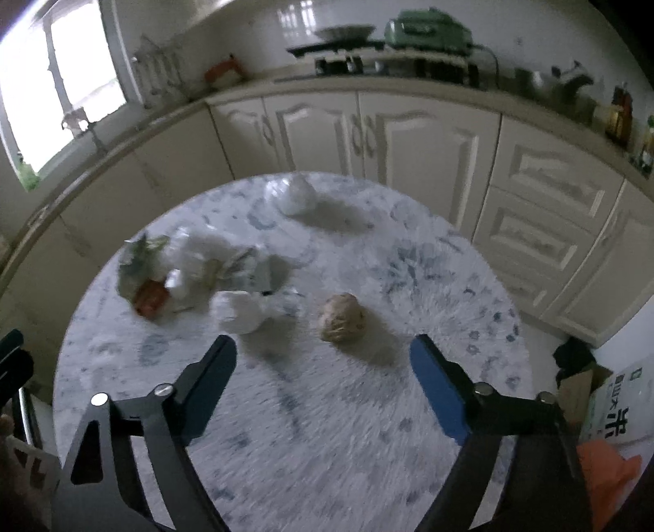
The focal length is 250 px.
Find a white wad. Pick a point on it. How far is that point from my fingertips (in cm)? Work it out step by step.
Where the fingertips would meet: at (322, 338), depth ≈ 12.9 cm
White wad: at (241, 313), depth ≈ 18.9 cm
Forward = object depth − fingertip depth = 18.9 − 12.9 = 6.0 cm
Right of the fingertips ≈ -6.3 cm
Down from the fingertips ≈ -0.1 cm
Total distance = √(forward² + right² + down²) = √(6.0² + (-6.3)² + (-0.1)²) = 8.7 cm
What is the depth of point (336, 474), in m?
0.121
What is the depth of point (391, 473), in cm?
11.6
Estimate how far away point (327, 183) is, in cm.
33.4
